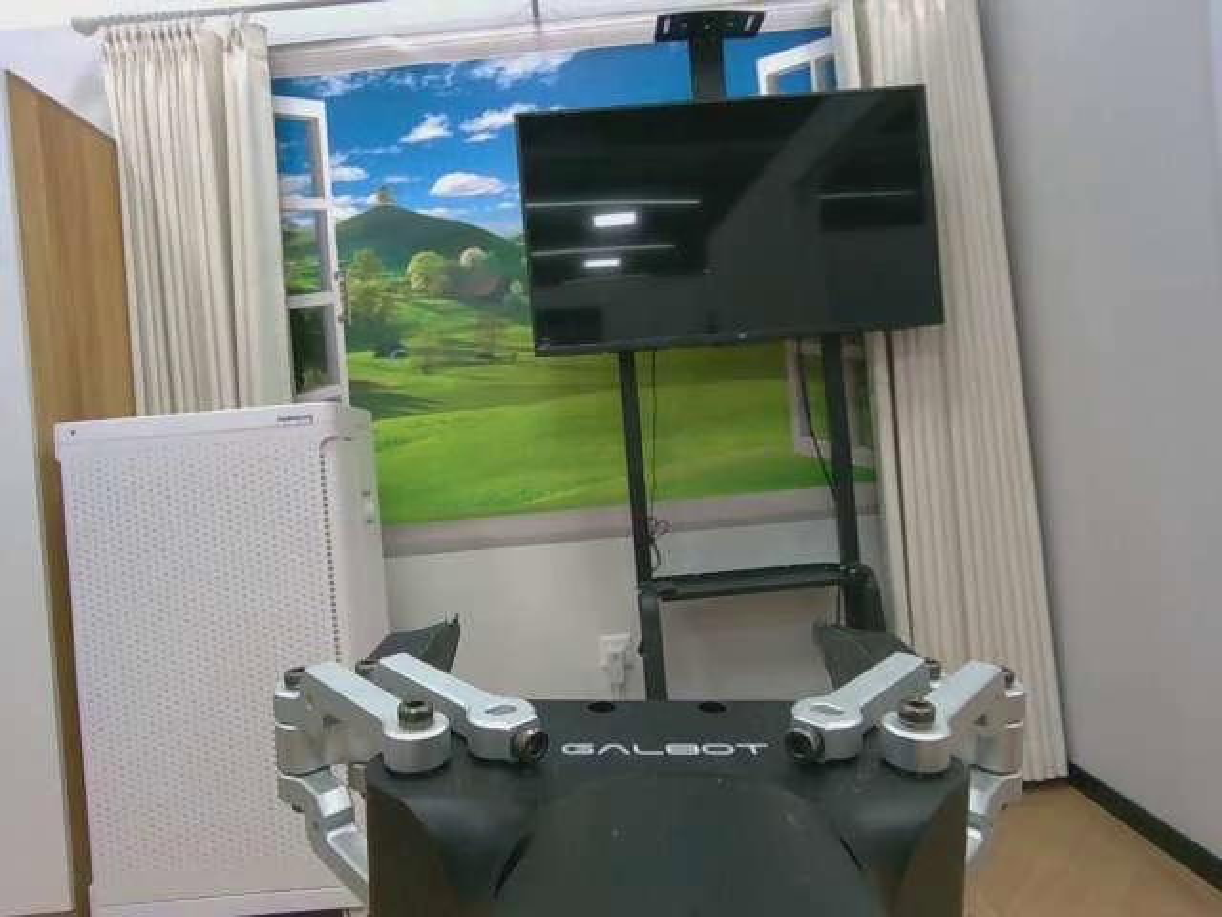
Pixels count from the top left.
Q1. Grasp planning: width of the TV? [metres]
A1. 0.56 meters

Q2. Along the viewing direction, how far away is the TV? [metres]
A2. 1.70 meters

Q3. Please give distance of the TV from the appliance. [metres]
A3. 1.43 meters

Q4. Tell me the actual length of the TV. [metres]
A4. 0.94 meters

